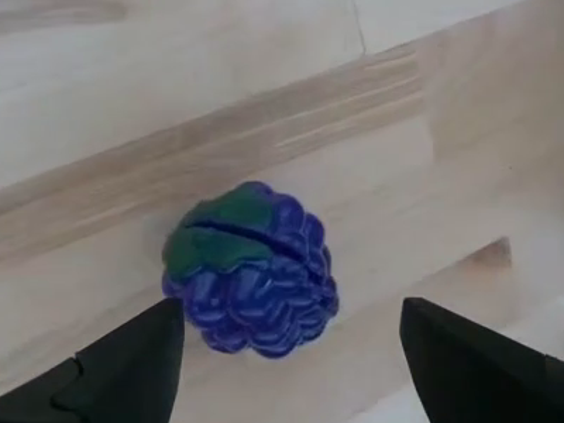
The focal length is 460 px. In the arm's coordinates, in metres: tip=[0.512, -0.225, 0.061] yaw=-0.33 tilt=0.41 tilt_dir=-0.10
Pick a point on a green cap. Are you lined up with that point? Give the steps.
Green cap: pixel (212, 248)
Spot straight below the gripper: (274, 302)
Offset right in the picture: about -0.013 m
Offset up in the picture: about 0.013 m
Picture right, in the arm's axes = (cos(yaw), sin(yaw)) = (cos(-0.33), sin(-0.33)) = (0.946, -0.324)
Picture up, in the arm's axes = (-sin(yaw), cos(yaw)) = (0.324, 0.946)
Move = offset right * picture right + offset up * picture up = -0.013 * (0.946, -0.324) + 0.013 * (0.324, 0.946) = (-0.008, 0.017) m
Target = tip + move = (0.512, -0.225) + (-0.008, 0.017) = (0.504, -0.208) m
Distance to move = sqrt((-0.008)^2 + 0.017^2) = 0.019 m
Lined up (within 0.02 m)? 0.019 < 0.02, so yes
